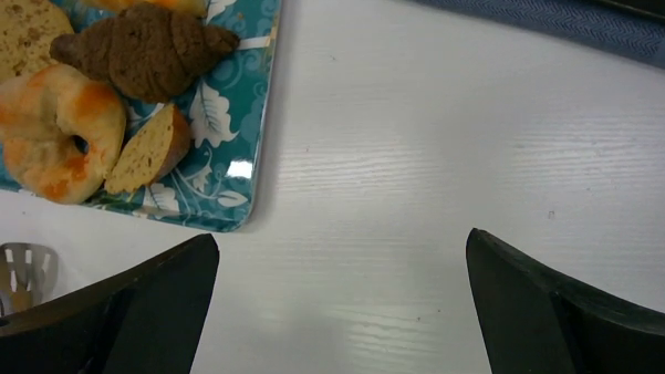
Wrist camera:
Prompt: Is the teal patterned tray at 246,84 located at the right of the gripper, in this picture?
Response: No

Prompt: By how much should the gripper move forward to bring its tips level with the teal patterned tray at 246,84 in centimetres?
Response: Roughly 18.8 cm

